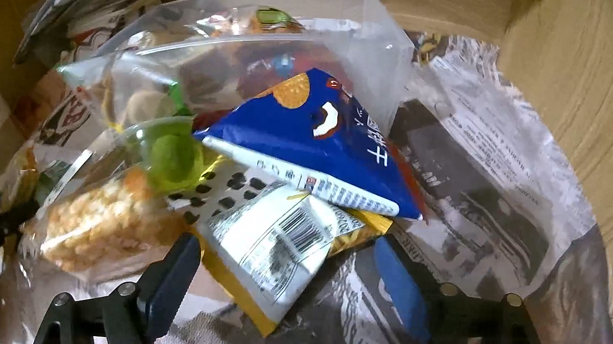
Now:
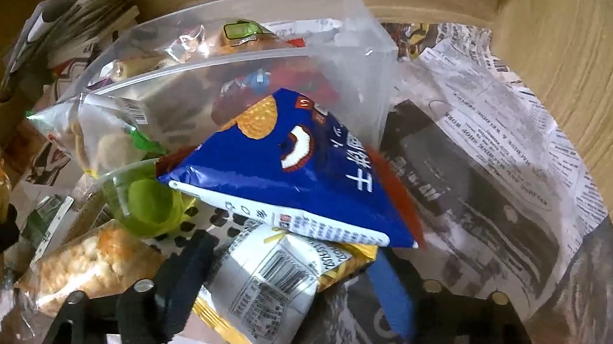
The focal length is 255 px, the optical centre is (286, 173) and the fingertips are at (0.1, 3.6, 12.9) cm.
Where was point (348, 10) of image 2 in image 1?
[367, 13]
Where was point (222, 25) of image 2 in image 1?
[254, 10]
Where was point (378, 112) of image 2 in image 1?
[390, 105]
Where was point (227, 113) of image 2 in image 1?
[252, 90]
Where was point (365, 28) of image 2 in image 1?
[384, 28]
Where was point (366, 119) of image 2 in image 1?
[379, 110]
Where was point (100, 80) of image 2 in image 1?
[129, 47]
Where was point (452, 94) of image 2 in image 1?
[457, 99]
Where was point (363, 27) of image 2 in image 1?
[382, 28]
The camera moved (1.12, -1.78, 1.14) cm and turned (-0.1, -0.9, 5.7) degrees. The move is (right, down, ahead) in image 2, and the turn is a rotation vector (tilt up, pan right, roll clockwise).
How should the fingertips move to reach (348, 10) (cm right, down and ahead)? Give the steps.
Match in image 1: (367, 13)
Lens distortion: too large to triangulate
Depth by eye ≈ 20.4 cm
Right of the camera ≈ 5.9 cm
Down from the camera ≈ -15.6 cm
From the fingertips = (right, down, depth) - fingertips = (5.9, -15.6, 20.4) - (0.1, 3.6, 12.9) = (5.8, -19.2, 7.5) cm
Between the fingers? no
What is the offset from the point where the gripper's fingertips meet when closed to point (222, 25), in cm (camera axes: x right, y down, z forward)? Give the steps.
Match in image 1: (254, 10)
Lens distortion: significant, but it mostly cancels in the depth
Without the rotation = (254, 10) rotated by (0.1, 0.9, -5.7) degrees = (242, 14)
Disparity in x = 242 - 222 = 20 px
Pixels from centre = 242 - 286 = -44 px
Depth = (focal length * move right - pixels from centre * move ahead) / disparity = (255 * 1.12 - (-44) * 1.14) / 20 = (285.6 - (-50.16)) / 20 = 335.76 / 20 = 16.8 cm
Right of the camera ≈ -4.9 cm
Down from the camera ≈ -11.4 cm
From the fingertips = (right, down, depth) - fingertips = (-4.9, -11.4, 16.8) - (0.1, 3.6, 12.9) = (-5.0, -15.0, 3.9) cm
Between the fingers? no
